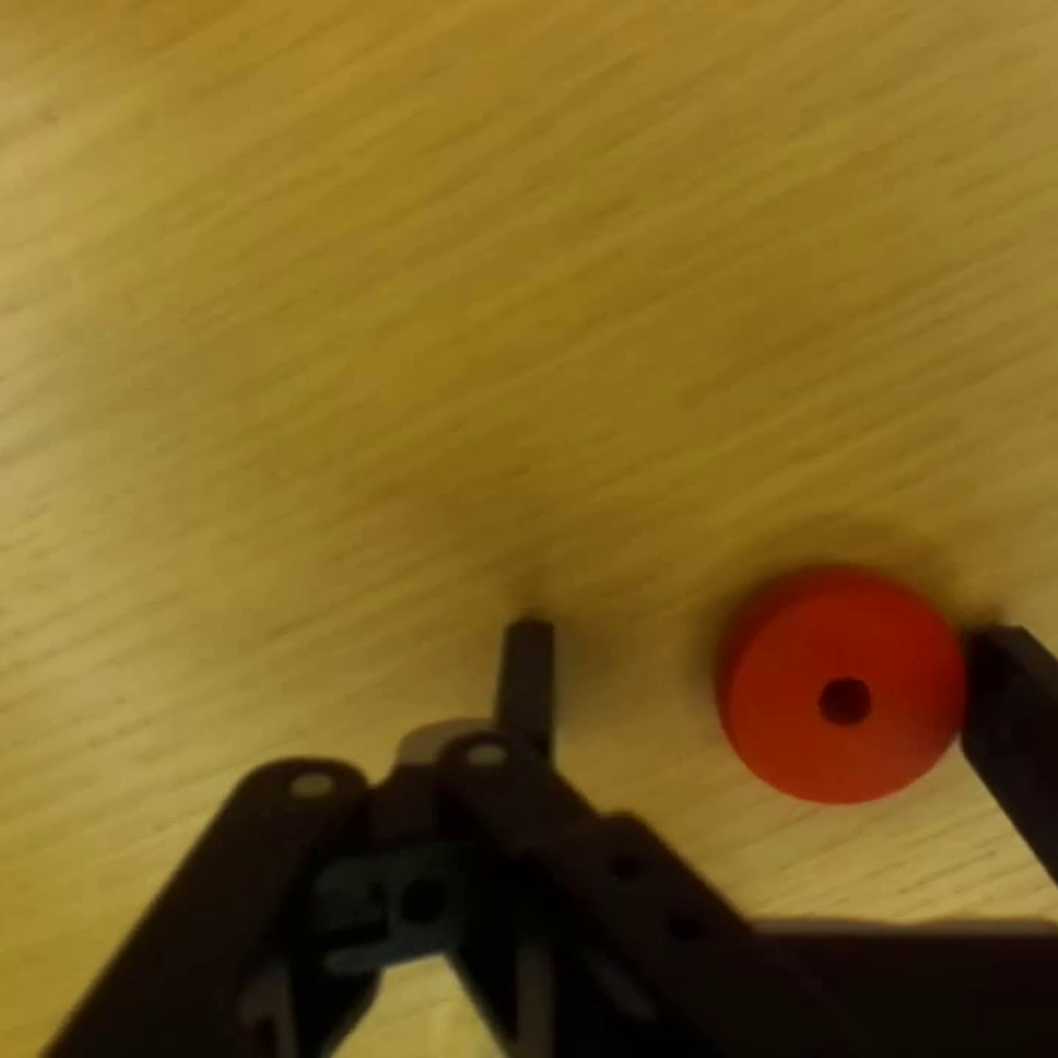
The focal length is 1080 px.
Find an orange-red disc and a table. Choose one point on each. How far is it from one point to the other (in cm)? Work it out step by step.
Orange-red disc: at (839, 648), depth ≈ 15.5 cm
Table: at (66, 366), depth ≈ 15.1 cm
Offset in the image plane ≈ 11.6 cm
Depth offset = 15.5 - 15.1 = 0.4 cm
Straight-line distance = √(offset in the image plane² + depth offset²) = √(11.6² + 0.4²) = 11.6 cm
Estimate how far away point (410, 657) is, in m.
0.166
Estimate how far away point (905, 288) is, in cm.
14.9
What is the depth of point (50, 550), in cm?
16.0
